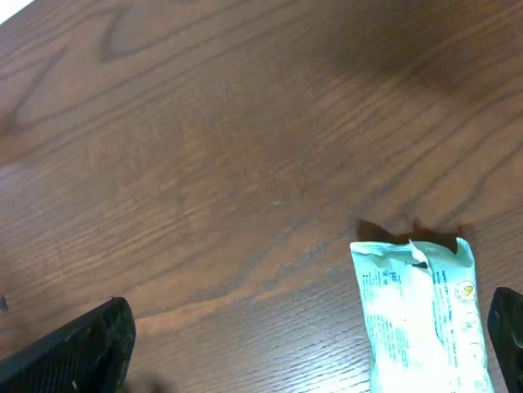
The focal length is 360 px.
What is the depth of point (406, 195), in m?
0.246
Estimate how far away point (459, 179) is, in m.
0.238
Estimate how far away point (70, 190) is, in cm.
32.7
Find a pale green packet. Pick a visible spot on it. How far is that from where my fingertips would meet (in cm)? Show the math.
Where the fingertips would meet: at (302, 325), depth ≈ 9.5 cm
Pale green packet: at (416, 280), depth ≈ 21.8 cm
Forward = object depth - fingertip depth = 21.8 - 9.5 = 12.3 cm
Right of the fingertips ≈ 7.0 cm
Down from the fingertips ≈ 1.8 cm
Straight-line distance = sqrt(forward^2 + right^2 + down^2) = sqrt(12.3^2 + 7.0^2 + 1.8^2) = 14.3 cm
